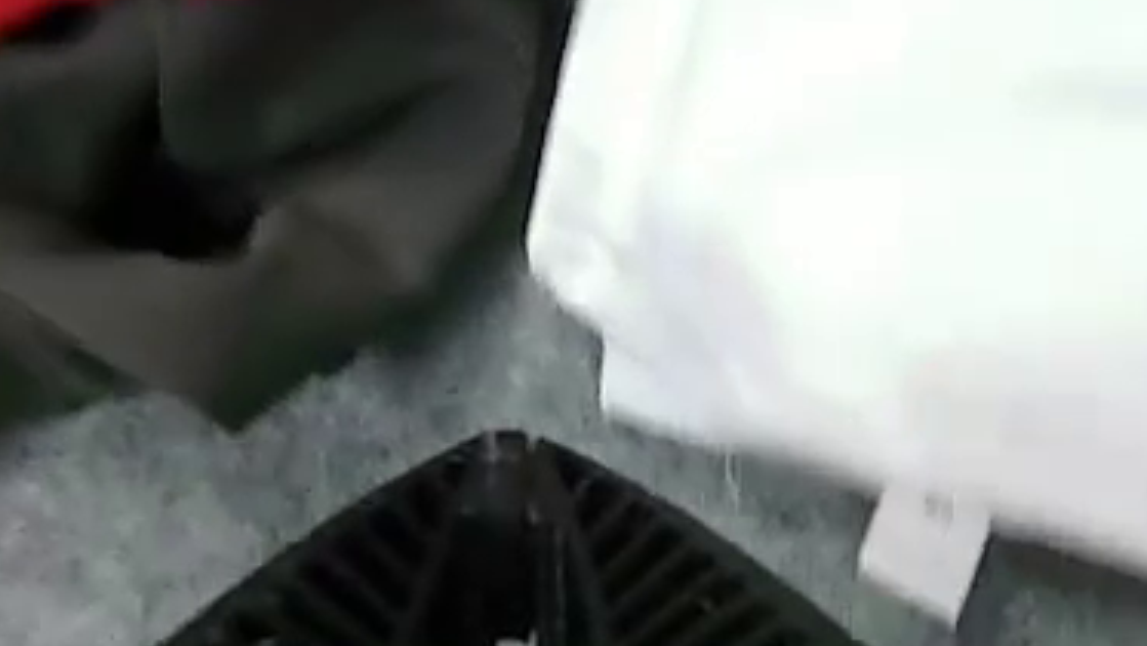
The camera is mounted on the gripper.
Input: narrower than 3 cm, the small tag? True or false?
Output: true
